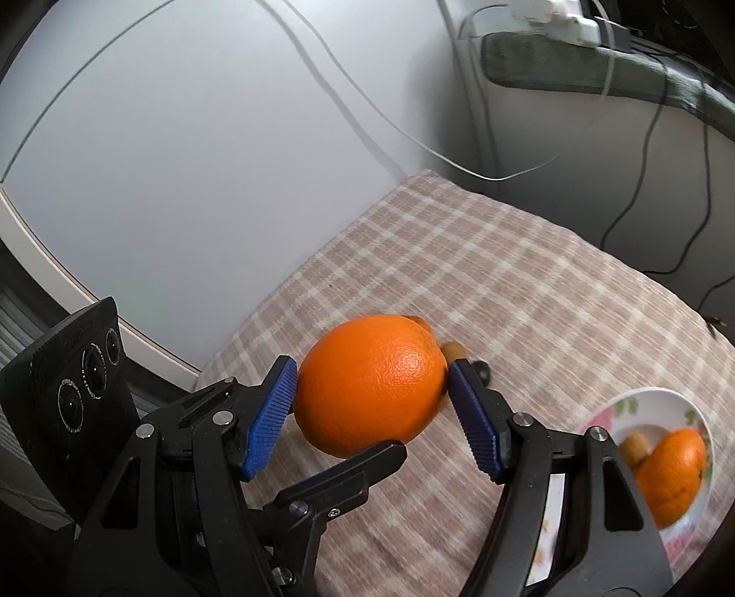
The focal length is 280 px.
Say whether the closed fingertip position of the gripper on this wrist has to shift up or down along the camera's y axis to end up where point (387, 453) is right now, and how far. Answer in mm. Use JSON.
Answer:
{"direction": "down", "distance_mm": 26}

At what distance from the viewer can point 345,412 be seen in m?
0.10

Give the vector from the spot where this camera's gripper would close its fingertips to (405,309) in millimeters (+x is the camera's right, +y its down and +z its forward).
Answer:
(33, -18, 144)

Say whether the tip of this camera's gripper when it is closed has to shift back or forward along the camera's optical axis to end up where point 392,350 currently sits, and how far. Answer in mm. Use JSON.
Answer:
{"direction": "back", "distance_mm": 22}

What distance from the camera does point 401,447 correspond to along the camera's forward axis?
0.10 m

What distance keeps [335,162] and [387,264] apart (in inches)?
5.74

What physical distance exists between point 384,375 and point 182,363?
0.37m

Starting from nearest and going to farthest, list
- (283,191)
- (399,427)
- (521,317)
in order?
(399,427), (521,317), (283,191)

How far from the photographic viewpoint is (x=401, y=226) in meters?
0.35

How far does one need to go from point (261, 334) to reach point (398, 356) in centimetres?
25.8

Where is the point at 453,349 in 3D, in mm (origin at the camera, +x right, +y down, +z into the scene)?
(67, 48, 216)

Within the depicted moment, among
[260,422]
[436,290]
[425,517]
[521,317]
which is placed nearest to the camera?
[260,422]

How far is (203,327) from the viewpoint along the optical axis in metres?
0.33

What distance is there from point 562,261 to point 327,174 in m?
0.29

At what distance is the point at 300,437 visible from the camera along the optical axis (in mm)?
225

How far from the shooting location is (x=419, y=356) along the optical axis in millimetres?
108

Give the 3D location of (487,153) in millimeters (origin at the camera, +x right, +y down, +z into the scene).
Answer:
(217, -253, 448)

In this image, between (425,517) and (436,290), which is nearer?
(425,517)

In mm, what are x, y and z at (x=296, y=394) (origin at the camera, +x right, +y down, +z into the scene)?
(-32, 45, 113)

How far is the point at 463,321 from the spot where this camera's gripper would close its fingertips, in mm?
143

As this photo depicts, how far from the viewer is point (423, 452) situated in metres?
0.19

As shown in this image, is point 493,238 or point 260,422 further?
point 493,238

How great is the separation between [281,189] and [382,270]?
15.3 centimetres

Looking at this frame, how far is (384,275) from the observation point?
12.28 inches

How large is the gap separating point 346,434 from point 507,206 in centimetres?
31.5

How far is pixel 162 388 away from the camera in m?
0.33

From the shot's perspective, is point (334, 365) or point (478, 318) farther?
point (478, 318)
